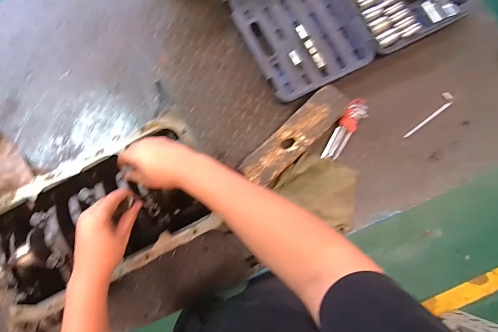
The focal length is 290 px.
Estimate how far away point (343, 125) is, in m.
0.756
